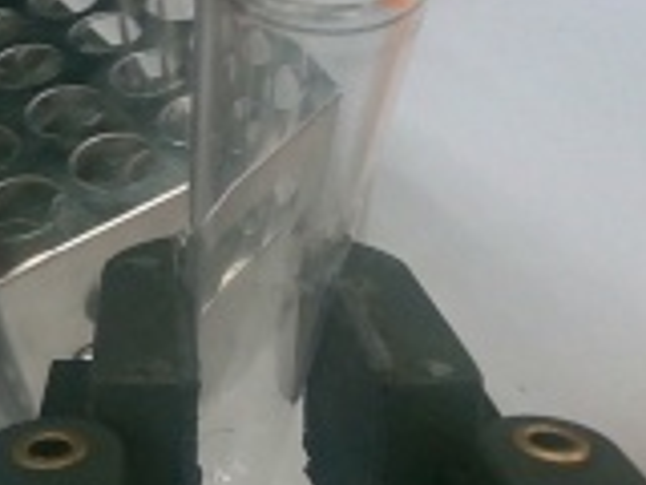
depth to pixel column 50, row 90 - 211 millimeters
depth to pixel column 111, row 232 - 182 millimeters
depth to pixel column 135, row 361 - 78 millimeters
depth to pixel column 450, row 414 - 79 millimeters
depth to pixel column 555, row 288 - 270 millimeters
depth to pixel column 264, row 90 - 68 millimeters
